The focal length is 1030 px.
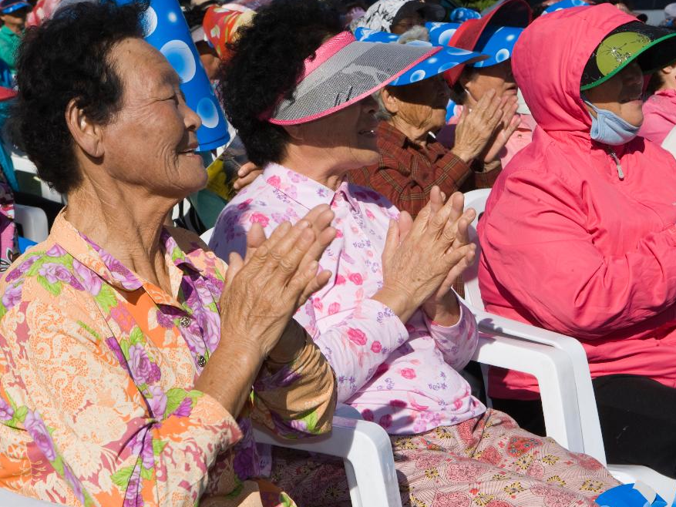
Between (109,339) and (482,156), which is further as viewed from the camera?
(482,156)

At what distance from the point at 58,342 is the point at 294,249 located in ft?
1.38

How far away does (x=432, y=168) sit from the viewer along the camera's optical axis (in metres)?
3.87

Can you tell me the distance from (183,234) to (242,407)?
561mm

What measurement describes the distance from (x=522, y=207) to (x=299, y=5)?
2.72 ft

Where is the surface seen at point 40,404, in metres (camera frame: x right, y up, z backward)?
(-0.49, -0.25, -1.71)

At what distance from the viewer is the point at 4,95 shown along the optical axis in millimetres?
3014

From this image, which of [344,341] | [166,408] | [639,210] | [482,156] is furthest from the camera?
[482,156]

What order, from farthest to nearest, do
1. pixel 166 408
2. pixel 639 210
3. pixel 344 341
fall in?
pixel 639 210 → pixel 344 341 → pixel 166 408

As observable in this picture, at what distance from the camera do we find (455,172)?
391 centimetres

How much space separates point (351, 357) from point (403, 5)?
332 cm

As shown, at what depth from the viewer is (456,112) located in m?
4.73

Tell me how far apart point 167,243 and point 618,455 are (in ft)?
4.79

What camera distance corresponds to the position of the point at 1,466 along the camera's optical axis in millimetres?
1828

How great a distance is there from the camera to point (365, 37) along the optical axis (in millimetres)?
3190

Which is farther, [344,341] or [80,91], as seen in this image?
[344,341]

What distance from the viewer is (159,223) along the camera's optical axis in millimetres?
2107

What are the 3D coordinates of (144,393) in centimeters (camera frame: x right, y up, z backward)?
(-34, -24, -182)

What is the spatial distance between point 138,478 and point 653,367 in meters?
1.78

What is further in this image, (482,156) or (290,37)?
(482,156)

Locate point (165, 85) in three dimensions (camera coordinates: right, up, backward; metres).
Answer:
(-0.34, 0.33, -2.05)

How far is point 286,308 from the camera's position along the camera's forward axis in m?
1.78

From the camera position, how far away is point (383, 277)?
254 cm
